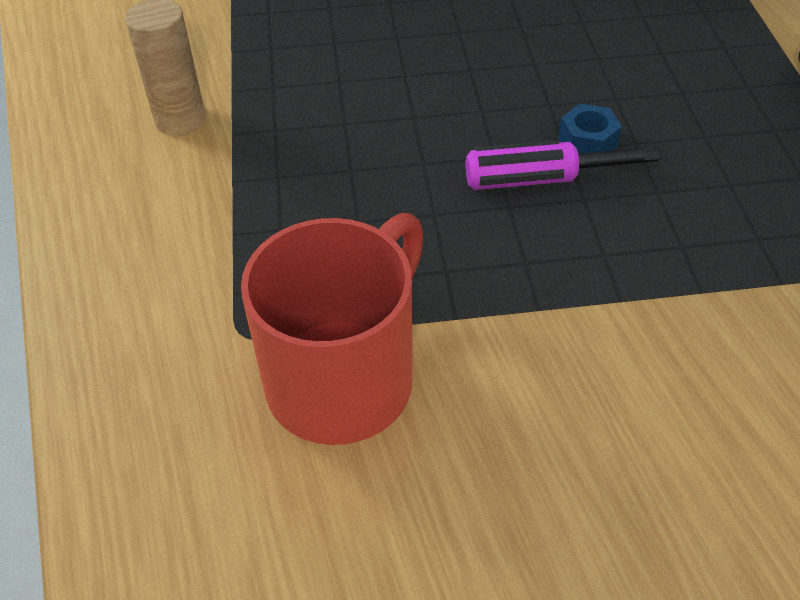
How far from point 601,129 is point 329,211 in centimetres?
18.0

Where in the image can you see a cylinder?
[166,66]

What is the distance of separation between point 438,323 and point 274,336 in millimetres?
126

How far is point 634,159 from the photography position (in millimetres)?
540

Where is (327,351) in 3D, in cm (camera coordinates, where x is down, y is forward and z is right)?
(2.1, 37.6, -3.0)

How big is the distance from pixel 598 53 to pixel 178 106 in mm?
289

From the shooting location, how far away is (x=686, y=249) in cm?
51.1

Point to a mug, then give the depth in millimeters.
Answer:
(331, 303), 465 millimeters

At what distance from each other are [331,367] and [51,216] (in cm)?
24.6

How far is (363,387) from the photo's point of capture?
40.2 centimetres

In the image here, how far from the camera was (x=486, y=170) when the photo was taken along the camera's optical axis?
1.726 feet

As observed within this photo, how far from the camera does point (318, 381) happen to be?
0.393 meters

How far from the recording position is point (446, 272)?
50.3 centimetres

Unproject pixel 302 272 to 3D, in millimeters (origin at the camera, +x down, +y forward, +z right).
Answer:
(-13, 441, -47)

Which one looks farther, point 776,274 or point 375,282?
point 776,274

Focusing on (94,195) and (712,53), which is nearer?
(94,195)

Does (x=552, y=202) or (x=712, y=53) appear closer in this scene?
(x=552, y=202)

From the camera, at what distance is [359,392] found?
404mm

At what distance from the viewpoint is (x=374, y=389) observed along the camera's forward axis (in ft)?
1.339
